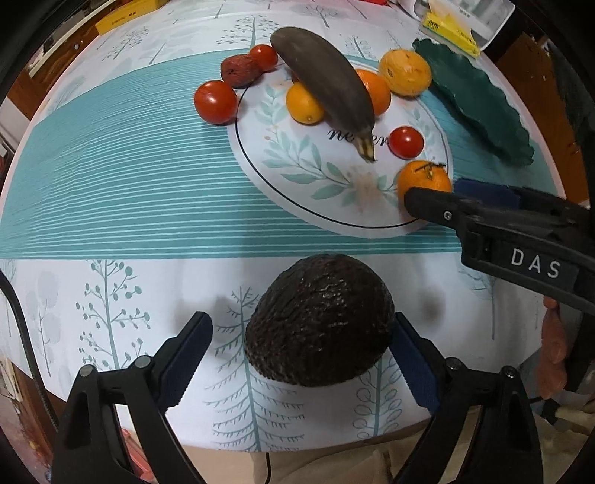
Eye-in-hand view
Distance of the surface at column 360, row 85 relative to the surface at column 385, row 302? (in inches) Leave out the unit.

4.8

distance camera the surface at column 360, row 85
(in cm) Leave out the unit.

10.7

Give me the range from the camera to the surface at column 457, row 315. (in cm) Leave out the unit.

14.1

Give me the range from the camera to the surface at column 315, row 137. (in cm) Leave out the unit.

15.2

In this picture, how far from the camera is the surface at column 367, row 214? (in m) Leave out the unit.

0.146

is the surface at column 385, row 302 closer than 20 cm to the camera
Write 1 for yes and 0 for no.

1

